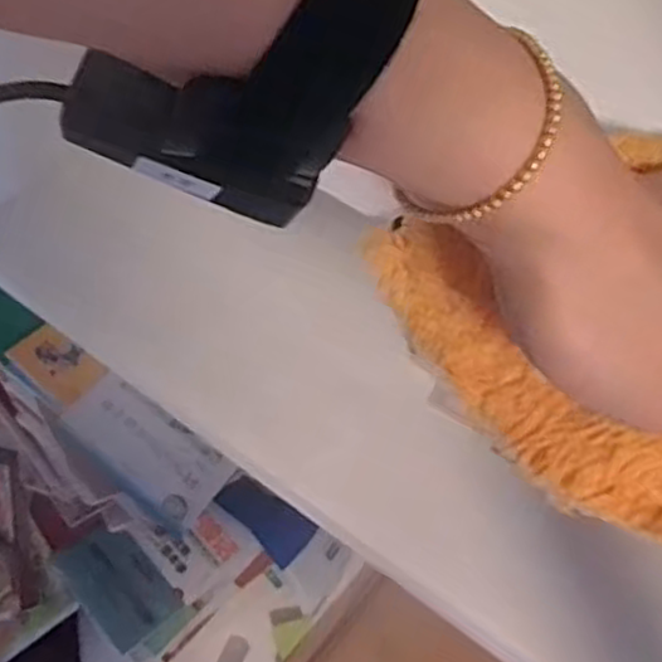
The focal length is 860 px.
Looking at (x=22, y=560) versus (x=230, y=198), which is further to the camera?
(x=22, y=560)

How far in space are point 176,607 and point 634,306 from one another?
2.876ft

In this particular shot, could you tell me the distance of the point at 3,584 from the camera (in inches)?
37.52

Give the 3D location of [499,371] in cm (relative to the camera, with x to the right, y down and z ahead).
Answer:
(5.1, 1.2, 28.0)

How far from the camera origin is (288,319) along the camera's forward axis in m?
0.54

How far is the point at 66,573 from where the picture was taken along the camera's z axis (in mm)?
982

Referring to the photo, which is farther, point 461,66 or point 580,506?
point 580,506

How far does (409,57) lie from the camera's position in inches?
6.68

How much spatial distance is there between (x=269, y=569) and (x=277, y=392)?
56.1 centimetres

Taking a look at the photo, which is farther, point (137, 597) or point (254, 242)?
point (137, 597)

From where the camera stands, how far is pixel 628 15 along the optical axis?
47.8 cm

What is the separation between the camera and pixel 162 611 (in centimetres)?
97.4

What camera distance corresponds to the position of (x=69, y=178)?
1.869 feet

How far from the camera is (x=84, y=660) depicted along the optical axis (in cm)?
97.1

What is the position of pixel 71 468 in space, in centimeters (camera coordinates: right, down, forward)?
(-27.8, 14.8, 90.0)

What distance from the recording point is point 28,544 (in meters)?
0.98

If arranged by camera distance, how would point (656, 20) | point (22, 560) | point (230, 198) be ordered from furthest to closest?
1. point (22, 560)
2. point (656, 20)
3. point (230, 198)

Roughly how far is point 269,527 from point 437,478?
21.80 inches

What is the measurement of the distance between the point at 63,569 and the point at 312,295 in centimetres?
61.6

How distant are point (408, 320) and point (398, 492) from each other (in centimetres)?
24.1

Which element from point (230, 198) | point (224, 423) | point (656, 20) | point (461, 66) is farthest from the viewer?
point (224, 423)

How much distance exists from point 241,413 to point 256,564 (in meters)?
0.54

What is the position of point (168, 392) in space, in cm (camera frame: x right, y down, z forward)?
(-10.4, 3.9, 54.2)
